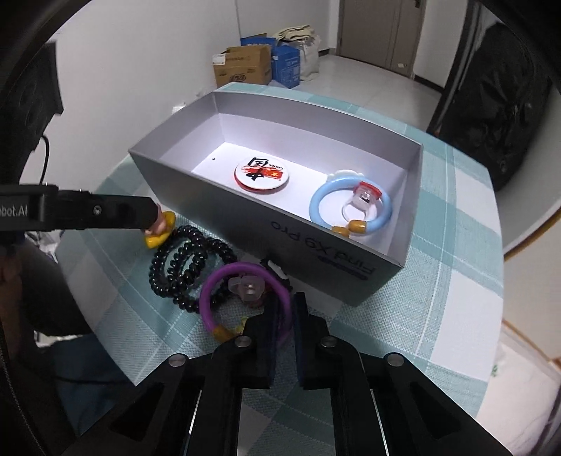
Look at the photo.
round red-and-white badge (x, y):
(261, 171)
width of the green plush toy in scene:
not in the image
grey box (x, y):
(350, 266)
